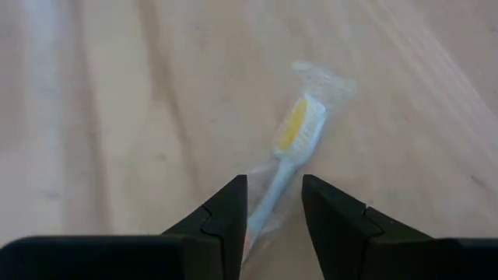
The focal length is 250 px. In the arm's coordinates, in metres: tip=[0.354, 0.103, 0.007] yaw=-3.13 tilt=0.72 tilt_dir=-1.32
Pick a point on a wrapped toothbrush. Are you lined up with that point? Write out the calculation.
Wrapped toothbrush: pixel (292, 148)
Spot straight below the gripper: (277, 188)
Gap right in the picture ≈ 0.008 m
Gap up in the picture ≈ 0.019 m
Picture right, in the arm's axes = (cos(yaw), sin(yaw)) = (cos(-3.13), sin(-3.13)) = (-1.000, -0.012)
Picture up, in the arm's axes = (-sin(yaw), cos(yaw)) = (0.012, -1.000)
Move = gap right * picture right + gap up * picture up = 0.008 * (-1.000, -0.012) + 0.019 * (0.012, -1.000) = (-0.008, -0.019) m
Target = tip + move = (0.354, 0.103) + (-0.008, -0.019) = (0.346, 0.084) m
Distance to move = sqrt((-0.008)^2 + (-0.019)^2) = 0.021 m
Lined up (within 0.02 m)? 0.021 >= 0.02, so no
